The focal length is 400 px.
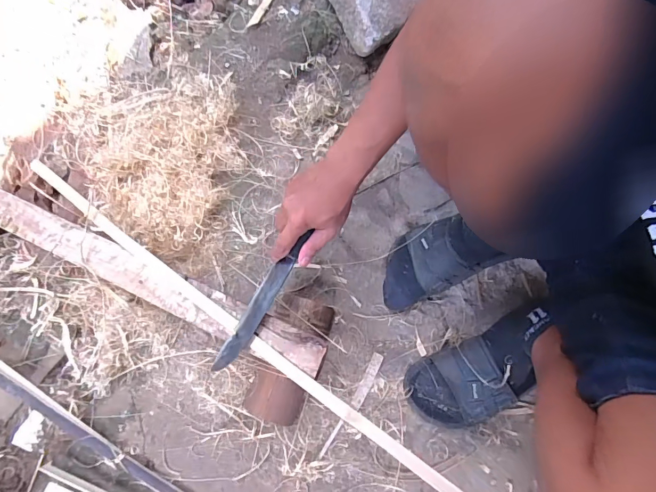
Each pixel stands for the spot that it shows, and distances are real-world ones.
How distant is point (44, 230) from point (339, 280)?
475mm

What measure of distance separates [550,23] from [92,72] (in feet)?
2.702

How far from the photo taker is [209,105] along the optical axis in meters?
0.672

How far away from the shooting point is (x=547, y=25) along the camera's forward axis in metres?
0.181

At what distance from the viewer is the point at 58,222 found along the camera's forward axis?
24.81 inches

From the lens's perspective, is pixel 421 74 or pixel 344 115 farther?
pixel 344 115

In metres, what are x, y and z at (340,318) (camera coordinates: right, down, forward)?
(0.020, 0.115, 0.632)

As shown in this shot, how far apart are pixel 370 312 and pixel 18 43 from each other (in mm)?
815

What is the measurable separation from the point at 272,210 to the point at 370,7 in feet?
1.249

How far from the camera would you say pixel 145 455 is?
58.4 cm

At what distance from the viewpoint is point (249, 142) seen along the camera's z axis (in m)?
0.696

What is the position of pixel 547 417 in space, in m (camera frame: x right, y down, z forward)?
(0.178, 0.139, 0.323)

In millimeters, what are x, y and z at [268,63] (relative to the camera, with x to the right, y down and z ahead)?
(-108, -328, 714)

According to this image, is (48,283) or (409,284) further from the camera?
(48,283)

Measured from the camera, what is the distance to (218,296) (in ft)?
1.850

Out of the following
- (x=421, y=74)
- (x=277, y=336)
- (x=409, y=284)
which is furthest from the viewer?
(x=409, y=284)

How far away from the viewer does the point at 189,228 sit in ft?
2.109

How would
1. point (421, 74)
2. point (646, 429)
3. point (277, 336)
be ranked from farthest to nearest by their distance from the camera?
point (277, 336) > point (646, 429) > point (421, 74)

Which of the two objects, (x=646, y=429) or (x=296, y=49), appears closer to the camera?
(x=646, y=429)

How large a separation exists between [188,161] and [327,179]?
281mm

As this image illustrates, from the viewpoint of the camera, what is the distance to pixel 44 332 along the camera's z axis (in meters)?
0.639

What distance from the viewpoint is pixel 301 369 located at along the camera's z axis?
52.6 centimetres

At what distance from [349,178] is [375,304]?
23.9cm
